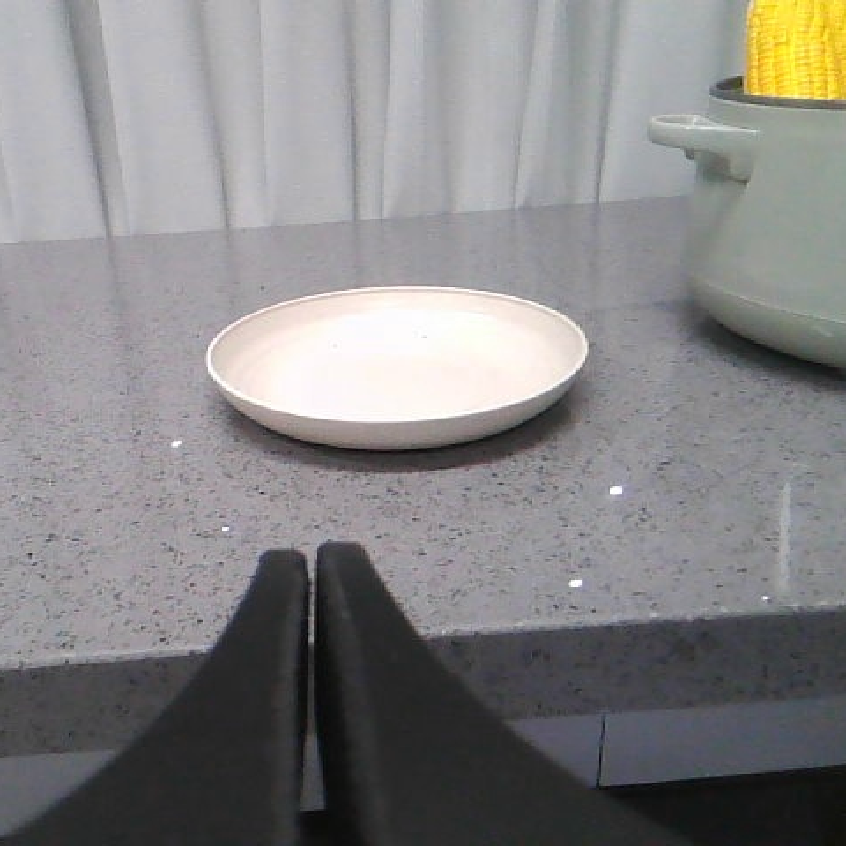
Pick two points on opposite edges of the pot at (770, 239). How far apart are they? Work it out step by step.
Real size: about 12.1 cm
Opposite edges: (770, 97), (770, 344)
Size in pixels = 344 - 97 = 247 px
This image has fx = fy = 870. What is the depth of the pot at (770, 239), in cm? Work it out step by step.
Distance = focal length * real size / size in pixels = 870 * 12.1 / 247 = 42.6 cm
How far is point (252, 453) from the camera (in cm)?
41.2
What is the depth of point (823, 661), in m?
0.29
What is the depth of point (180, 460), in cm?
41.0
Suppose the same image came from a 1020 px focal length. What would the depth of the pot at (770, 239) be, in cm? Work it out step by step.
Distance = focal length * real size / size in pixels = 1020 * 12.1 / 247 = 50.0 cm
